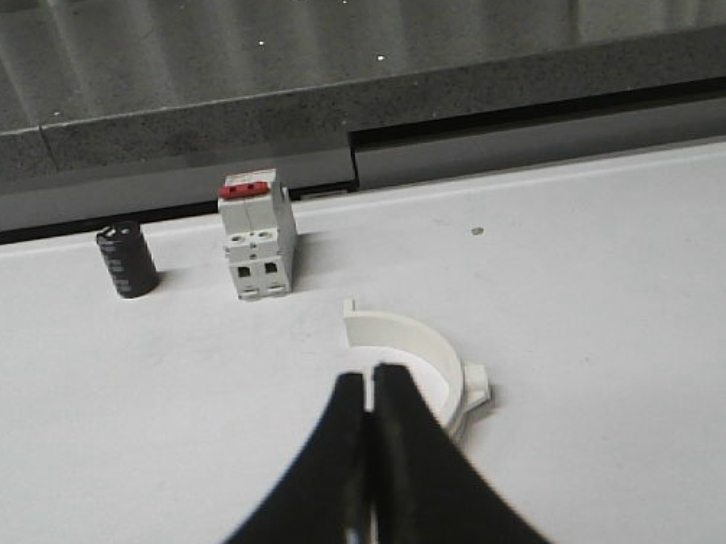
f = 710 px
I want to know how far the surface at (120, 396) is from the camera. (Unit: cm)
41.0 cm.
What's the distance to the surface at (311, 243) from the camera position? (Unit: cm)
52.2 cm.
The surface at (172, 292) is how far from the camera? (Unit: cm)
49.5 cm.
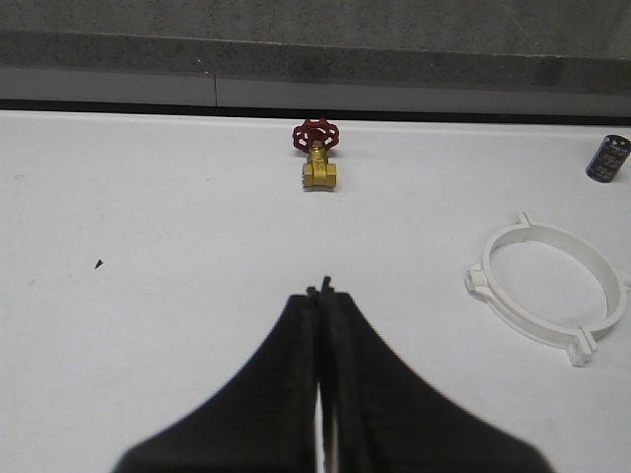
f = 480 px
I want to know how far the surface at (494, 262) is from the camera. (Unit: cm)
45.4 cm.
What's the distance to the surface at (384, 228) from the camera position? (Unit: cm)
47.5 cm.
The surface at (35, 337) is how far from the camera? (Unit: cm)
36.5 cm.
